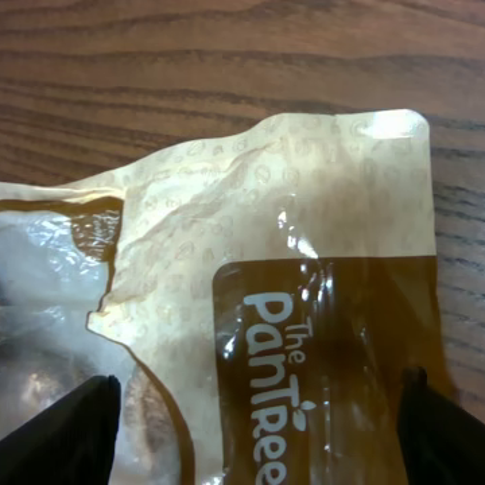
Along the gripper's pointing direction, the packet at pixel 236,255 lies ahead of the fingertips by 3.9 cm.
